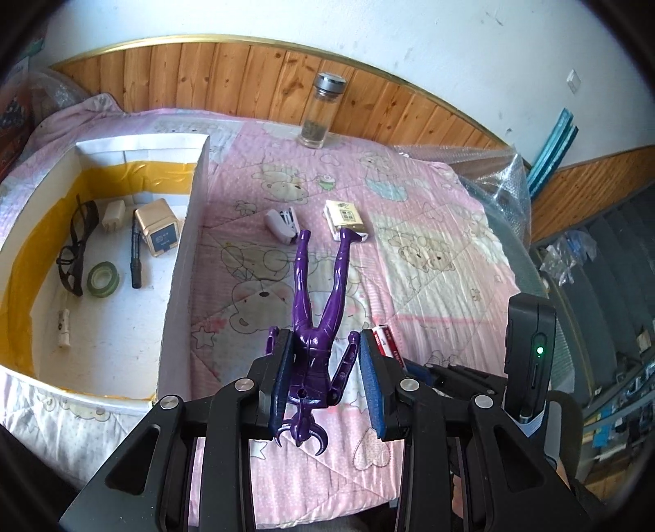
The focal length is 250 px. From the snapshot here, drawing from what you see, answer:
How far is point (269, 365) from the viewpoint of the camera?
91 millimetres

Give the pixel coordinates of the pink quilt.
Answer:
[430, 278]

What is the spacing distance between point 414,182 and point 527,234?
62.3 cm

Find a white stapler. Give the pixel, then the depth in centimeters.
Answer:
(283, 225), 34.8 centimeters

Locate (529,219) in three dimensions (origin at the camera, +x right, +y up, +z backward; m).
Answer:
(0.836, 0.211, -0.764)

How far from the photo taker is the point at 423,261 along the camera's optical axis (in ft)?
1.420

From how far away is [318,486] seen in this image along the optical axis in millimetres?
185

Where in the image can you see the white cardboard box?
(184, 254)

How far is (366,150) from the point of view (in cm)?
64.0

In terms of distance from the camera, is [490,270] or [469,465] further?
[490,270]

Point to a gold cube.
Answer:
(158,233)

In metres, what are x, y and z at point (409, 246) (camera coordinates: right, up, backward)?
(0.157, 0.047, -0.445)

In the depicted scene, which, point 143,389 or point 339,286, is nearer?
point 339,286

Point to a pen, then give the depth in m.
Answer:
(136,256), 0.252 m

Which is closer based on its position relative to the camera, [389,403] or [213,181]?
[389,403]

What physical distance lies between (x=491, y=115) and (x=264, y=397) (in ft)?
3.199

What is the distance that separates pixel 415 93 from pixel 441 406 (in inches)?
30.46

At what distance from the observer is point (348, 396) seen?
0.256 m

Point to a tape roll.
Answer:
(103,279)

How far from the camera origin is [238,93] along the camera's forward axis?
1.688 feet

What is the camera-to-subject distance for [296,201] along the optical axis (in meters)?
0.418

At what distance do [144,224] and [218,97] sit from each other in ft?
1.609

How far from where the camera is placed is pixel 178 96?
47.4 centimetres
